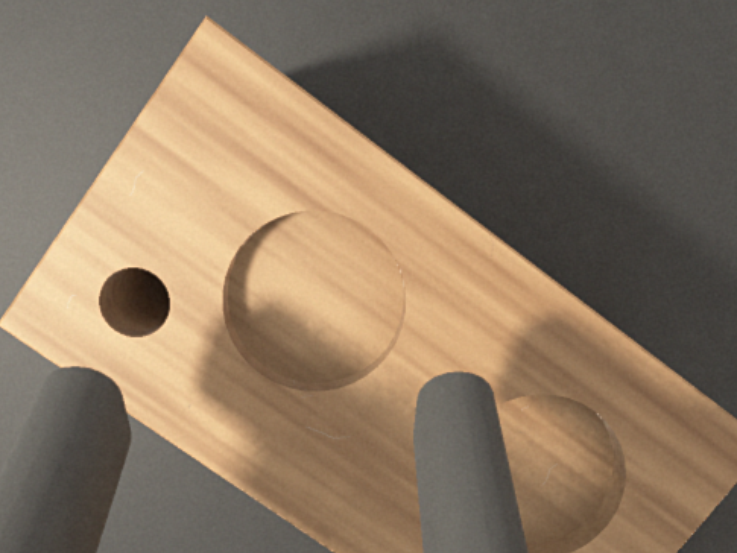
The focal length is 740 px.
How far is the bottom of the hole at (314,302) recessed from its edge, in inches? 0.2
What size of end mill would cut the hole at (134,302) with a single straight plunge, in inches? 0.5
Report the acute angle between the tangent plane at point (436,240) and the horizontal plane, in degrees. 0
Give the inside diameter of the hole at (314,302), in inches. 1.3
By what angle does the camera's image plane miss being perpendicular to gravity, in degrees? 7
